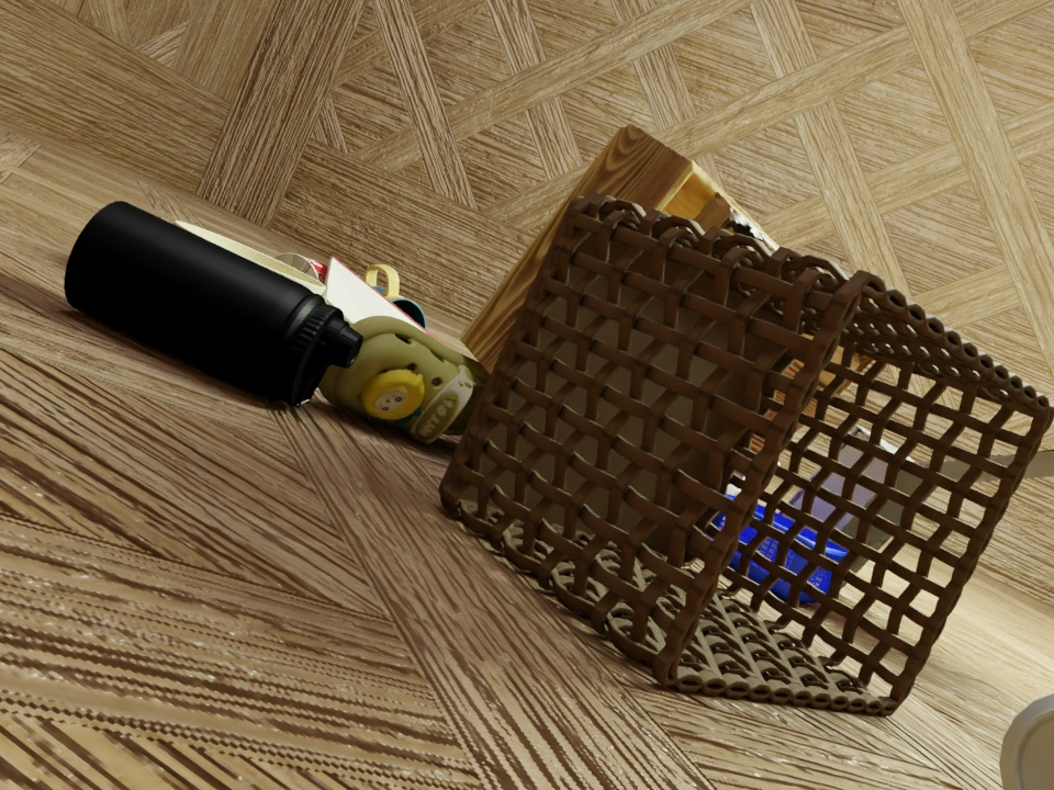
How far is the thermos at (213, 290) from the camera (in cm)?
72.2
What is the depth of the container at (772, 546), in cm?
92.0
